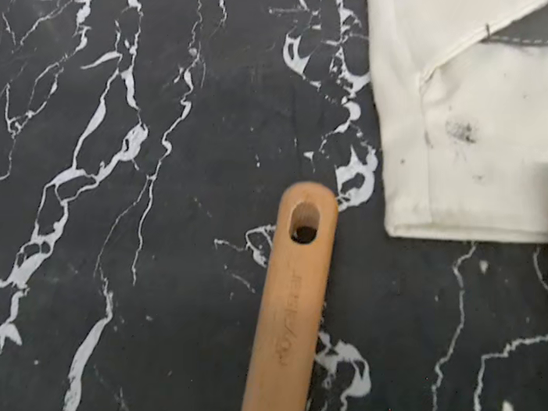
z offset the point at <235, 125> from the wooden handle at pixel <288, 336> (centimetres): 7
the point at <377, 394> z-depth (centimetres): 17
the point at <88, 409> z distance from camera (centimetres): 18
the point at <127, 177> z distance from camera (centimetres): 23
